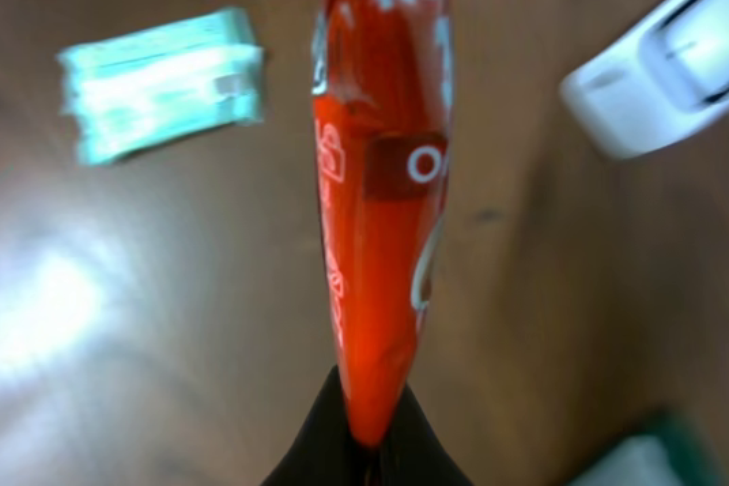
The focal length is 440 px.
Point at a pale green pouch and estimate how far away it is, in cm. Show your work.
Location: (163, 82)
Edge pixels: (67, 110), (262, 63)
Size in pixels = √((262 - 67)² + (110 - 63)²) = 201 px
Actual size ≈ 14.3 cm
Distance from the camera = focal length · actual size / size in pixels = 440 · 14.3 / 201 = 31.3 cm
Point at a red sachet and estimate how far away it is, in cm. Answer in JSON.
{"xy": [366, 229], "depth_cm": 6.1}
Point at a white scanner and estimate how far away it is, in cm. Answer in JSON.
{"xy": [707, 48], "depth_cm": 31.1}
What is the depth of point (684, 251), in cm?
39.5
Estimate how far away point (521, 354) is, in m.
0.37
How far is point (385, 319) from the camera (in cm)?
6.4
